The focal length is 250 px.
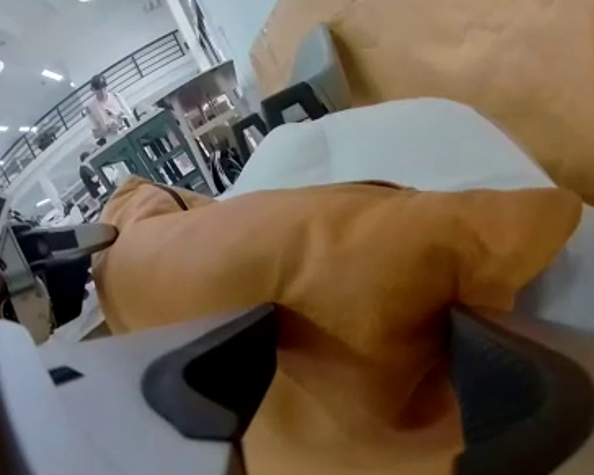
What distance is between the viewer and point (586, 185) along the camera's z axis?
0.793 feet

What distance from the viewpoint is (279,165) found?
1.067ft

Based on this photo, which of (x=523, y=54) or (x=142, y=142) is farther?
(x=142, y=142)

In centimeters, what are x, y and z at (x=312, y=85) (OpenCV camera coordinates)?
(2.1, -31.8, 46.0)

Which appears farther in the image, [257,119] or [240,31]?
[240,31]

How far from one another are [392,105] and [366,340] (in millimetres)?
214

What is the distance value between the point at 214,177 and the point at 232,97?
0.58 meters

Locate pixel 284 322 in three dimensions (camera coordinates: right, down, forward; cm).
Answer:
(-0.5, 3.3, 9.9)

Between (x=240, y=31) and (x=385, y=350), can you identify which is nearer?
(x=385, y=350)

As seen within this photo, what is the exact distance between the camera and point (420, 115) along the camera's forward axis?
0.18m

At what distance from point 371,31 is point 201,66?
5700mm

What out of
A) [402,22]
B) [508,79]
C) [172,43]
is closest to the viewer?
[508,79]

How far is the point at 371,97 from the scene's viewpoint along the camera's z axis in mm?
632

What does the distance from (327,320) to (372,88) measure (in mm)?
718

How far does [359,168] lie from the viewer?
0.24m

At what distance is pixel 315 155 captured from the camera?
28.9 cm

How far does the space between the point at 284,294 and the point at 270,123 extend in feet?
1.46

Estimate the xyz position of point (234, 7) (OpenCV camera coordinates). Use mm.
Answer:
(-501, -1423, 1191)

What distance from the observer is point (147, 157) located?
6.019 feet

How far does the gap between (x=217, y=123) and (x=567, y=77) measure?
67.87 inches

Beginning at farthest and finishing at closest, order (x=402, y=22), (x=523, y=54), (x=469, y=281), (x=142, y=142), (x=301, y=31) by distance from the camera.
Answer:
(x=142, y=142), (x=301, y=31), (x=402, y=22), (x=523, y=54), (x=469, y=281)

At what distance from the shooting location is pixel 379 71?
21.09 inches

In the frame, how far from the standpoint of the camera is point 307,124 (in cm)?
30.1
